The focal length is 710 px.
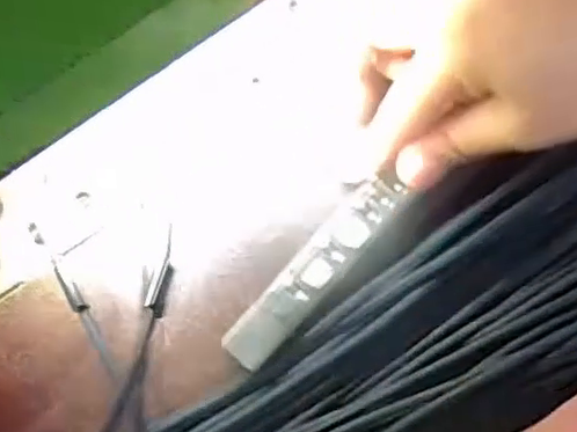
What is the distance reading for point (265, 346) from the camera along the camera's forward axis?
0.951 feet

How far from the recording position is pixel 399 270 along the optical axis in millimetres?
295

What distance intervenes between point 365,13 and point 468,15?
0.303 feet

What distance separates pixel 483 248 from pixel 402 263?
35 mm

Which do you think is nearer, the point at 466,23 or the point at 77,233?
the point at 466,23

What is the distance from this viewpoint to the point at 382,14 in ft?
1.08

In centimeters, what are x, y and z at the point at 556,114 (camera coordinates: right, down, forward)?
(9.1, -3.4, 24.0)

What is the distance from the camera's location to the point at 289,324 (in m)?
0.29

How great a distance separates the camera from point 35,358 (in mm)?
319

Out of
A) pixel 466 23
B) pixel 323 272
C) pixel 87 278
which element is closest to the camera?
pixel 466 23

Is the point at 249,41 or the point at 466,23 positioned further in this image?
the point at 249,41

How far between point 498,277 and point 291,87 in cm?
12.8

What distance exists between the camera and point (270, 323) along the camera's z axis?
0.29m

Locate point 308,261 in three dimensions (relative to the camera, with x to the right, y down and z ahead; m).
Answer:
(0.008, 0.019, 0.293)

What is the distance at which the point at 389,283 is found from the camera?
29.5 centimetres

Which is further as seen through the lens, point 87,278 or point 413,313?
point 87,278

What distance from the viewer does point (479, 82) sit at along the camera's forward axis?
0.814 ft

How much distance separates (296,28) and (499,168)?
0.11m

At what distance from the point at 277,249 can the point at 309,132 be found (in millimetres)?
61

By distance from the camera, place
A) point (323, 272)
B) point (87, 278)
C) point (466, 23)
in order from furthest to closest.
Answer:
point (87, 278)
point (323, 272)
point (466, 23)

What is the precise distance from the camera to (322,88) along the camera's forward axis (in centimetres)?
33.6

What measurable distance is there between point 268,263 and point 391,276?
0.06 metres

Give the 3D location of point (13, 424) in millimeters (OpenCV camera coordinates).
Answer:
(-122, 92, 314)
